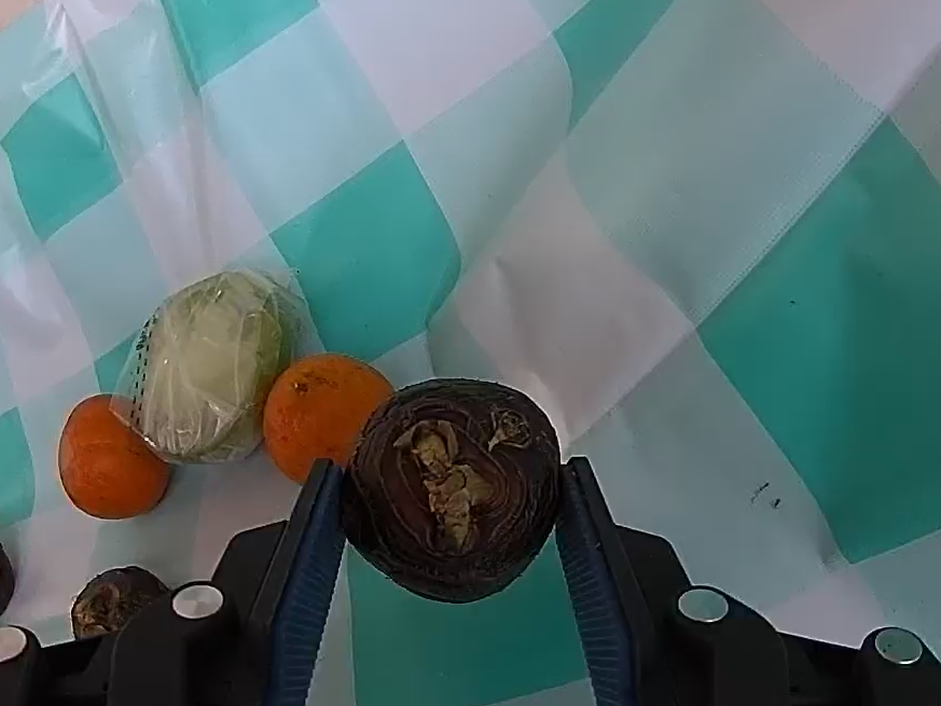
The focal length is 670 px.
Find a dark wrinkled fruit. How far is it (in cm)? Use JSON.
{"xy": [454, 468], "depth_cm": 10.7}
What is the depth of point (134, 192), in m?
0.24
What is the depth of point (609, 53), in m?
0.15
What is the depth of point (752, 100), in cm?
9.9
